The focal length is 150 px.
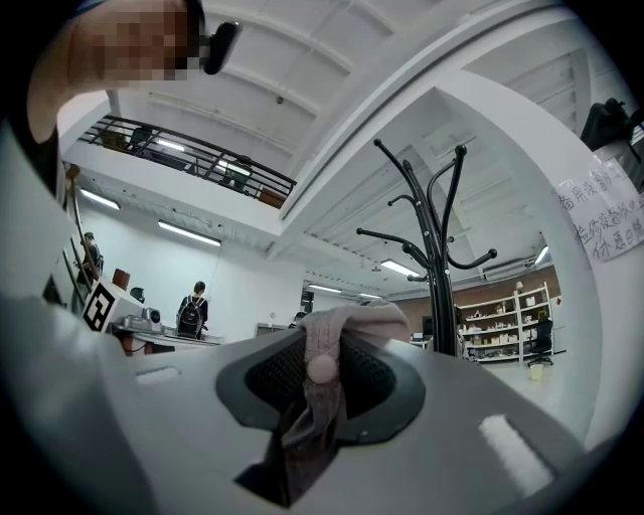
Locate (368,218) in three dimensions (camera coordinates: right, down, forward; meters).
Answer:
(0.615, -0.503, 2.014)

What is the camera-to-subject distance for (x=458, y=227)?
1.718 metres

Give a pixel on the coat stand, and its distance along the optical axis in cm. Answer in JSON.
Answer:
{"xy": [438, 262], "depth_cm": 28.8}

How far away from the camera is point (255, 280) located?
9.607ft

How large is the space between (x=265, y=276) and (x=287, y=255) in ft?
2.153

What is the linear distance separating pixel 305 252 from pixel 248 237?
1.188 meters

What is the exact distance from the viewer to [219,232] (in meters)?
2.590

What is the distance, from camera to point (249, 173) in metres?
2.475

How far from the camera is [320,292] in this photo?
4.245m

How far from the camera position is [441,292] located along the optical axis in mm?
265

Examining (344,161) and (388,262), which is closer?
(344,161)

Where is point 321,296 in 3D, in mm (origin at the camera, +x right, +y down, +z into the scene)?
(-73, 1179, 4275)

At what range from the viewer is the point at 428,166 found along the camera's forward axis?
40.13 inches

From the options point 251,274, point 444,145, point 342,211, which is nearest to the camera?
point 444,145

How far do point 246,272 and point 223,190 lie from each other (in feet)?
5.320

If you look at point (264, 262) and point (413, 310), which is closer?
point (264, 262)

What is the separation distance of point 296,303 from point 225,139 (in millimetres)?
4846

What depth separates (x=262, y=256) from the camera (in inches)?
122.72
